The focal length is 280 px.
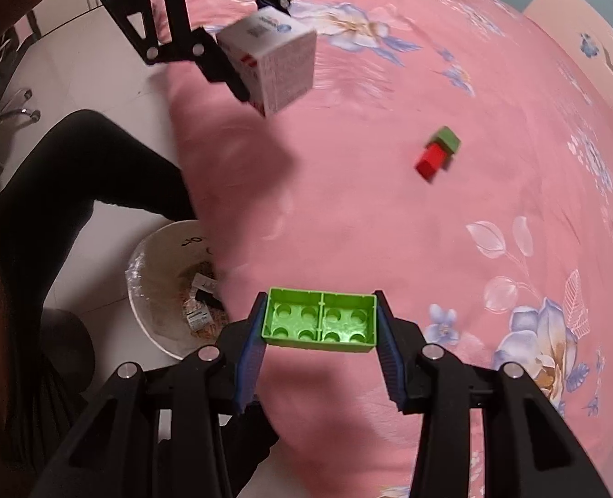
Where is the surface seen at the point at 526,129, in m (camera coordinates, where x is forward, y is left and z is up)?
(0.366, -0.411, 0.217)

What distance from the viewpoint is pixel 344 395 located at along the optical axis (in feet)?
0.620

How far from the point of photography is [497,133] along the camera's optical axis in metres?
0.336

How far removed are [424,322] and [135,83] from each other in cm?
133.8

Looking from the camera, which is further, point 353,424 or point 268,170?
point 268,170

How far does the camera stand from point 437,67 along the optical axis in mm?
352

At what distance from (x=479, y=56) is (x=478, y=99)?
213mm

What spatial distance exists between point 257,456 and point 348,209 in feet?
1.554

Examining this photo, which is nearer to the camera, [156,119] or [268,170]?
[268,170]

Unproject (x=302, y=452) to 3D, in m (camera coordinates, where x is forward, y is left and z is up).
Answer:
(0.192, 0.006, -0.174)

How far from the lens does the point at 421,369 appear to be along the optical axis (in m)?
0.075

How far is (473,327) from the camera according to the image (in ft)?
0.756

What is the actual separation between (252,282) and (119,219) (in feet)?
2.549

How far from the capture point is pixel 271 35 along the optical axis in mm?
119

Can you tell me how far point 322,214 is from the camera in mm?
222

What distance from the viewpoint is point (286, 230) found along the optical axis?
0.704 feet

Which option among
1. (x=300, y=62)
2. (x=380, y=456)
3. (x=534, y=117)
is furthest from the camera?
(x=534, y=117)

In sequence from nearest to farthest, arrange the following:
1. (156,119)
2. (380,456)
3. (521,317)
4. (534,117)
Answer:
(380,456)
(521,317)
(534,117)
(156,119)

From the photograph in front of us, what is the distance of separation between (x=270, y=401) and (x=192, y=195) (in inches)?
8.06

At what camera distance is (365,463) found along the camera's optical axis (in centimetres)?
17.6

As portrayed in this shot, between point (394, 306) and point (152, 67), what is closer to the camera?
point (394, 306)

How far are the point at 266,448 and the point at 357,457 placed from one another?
38.4 cm

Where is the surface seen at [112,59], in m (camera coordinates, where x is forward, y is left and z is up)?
(0.926, 1.023, 0.948)
